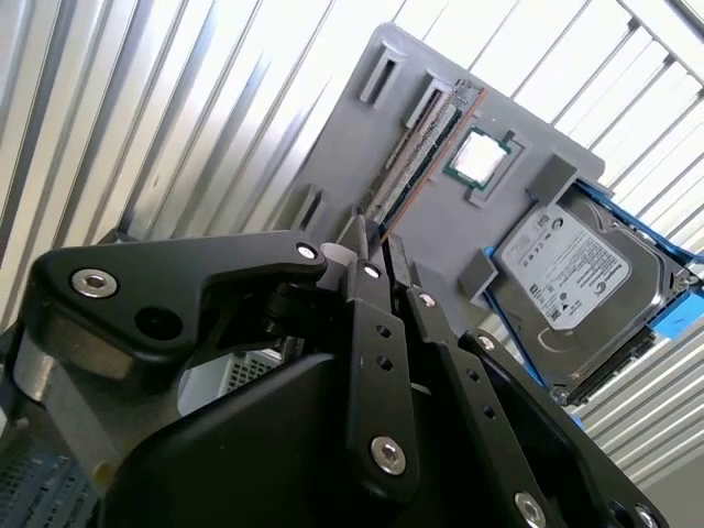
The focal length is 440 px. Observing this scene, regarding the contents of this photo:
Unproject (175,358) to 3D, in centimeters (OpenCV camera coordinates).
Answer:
(-2.6, 1.4, 6.4)

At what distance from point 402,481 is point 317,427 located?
0.017 metres

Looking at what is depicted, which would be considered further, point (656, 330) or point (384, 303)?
point (656, 330)

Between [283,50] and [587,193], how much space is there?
23.1cm

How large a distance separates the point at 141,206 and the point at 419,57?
9.43 inches

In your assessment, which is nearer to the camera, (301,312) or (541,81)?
(301,312)

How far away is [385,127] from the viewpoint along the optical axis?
1.031 ft

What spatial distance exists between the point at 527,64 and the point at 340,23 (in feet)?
0.437

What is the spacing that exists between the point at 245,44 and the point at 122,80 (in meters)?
0.091

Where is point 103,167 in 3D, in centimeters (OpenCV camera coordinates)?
(-18.9, -7.3, 33.1)

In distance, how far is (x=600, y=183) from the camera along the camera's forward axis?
0.345 metres

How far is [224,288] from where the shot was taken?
0.088 meters

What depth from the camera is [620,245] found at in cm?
25.5

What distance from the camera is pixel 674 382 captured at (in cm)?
46.7

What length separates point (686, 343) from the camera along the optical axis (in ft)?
1.437

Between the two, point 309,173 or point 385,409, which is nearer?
point 385,409

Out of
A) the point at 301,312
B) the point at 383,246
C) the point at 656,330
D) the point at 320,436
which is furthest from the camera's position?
the point at 656,330

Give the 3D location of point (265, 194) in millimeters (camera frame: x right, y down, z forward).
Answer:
(-67, -54, 343)

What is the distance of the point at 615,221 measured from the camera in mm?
267

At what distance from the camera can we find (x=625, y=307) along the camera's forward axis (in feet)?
0.779

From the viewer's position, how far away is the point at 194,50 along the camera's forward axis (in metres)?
0.292

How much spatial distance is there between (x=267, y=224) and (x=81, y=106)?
0.157m

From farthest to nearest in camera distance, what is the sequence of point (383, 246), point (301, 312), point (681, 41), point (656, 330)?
1. point (681, 41)
2. point (656, 330)
3. point (383, 246)
4. point (301, 312)
